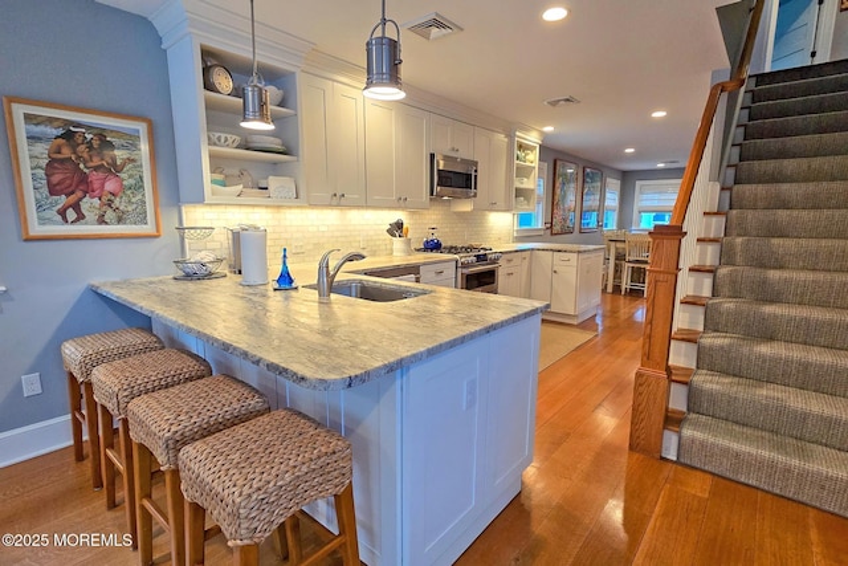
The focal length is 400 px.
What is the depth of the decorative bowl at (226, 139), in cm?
254.9
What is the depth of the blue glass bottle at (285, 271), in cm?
208.8
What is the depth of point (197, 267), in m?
2.389
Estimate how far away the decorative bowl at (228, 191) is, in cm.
252.7
